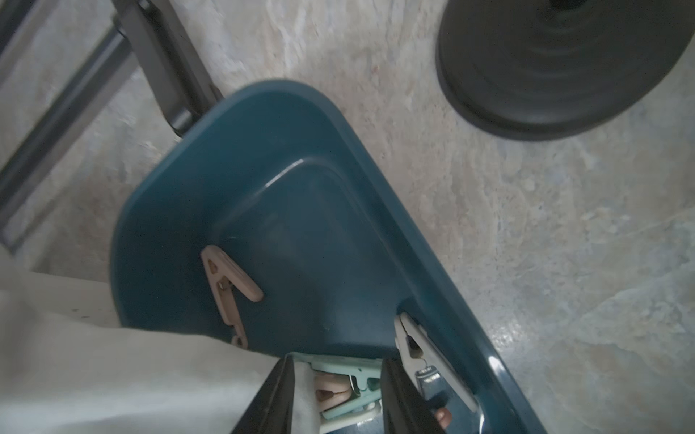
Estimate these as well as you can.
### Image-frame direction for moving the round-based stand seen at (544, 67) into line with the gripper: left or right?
left

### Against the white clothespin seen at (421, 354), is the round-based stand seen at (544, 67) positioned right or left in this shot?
right

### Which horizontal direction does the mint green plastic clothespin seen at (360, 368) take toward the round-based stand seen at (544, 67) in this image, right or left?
right

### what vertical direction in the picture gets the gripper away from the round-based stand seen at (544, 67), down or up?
down

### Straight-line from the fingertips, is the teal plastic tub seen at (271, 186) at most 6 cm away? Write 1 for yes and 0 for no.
0

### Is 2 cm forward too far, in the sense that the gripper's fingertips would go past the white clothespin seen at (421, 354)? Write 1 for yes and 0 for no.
0

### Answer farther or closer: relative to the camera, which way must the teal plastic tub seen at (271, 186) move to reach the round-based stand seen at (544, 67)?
closer

